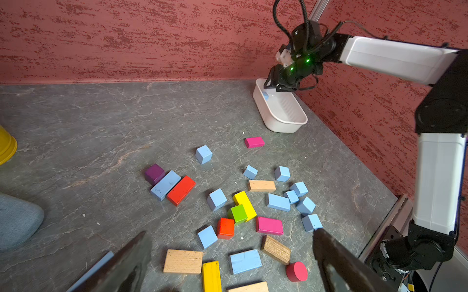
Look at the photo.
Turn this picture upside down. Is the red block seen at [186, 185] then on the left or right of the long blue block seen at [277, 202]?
right

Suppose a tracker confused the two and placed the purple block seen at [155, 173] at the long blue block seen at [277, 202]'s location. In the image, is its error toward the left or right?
right

